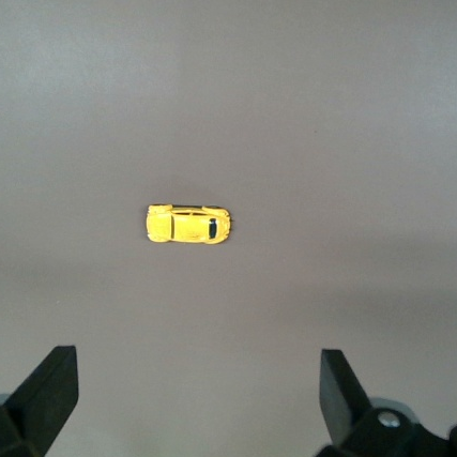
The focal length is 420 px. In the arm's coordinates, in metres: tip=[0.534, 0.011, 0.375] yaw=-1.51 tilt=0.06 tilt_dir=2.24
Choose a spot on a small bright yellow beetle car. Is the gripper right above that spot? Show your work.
Small bright yellow beetle car: at (187, 224)
Where the gripper would land: (231, 210)
Error right in the picture ≈ -0.054 m
Error up in the picture ≈ -0.013 m
Picture right, in the arm's axes = (cos(yaw), sin(yaw)) = (cos(-1.51), sin(-1.51)) = (0.061, -0.998)
Picture up, in the arm's axes = (-sin(yaw), cos(yaw)) = (0.998, 0.061)
Move = error right × picture right + error up × picture up = -0.054 × (0.061, -0.998) + (-0.013) × (0.998, 0.061) = (-0.016, 0.053) m
Target = tip + move = (0.534, 0.011) + (-0.016, 0.053) = (0.518, 0.064) m
Distance to move = √((-0.016)² + 0.053²) = 0.055 m
Lined up (within 0.02 m)? 0.055 ≥ 0.02, so no
